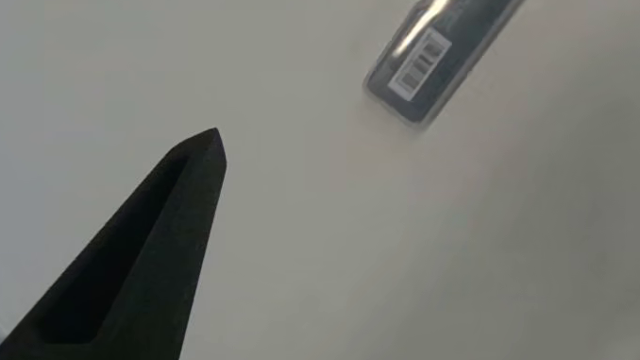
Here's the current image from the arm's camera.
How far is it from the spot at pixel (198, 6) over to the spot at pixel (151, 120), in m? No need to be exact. 0.07 m
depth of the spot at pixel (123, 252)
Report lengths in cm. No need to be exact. 9 cm
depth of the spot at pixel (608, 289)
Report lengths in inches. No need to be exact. 12 in
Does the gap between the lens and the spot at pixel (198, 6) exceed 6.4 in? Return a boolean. True
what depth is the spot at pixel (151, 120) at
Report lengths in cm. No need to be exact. 36 cm
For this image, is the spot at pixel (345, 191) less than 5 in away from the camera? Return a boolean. False
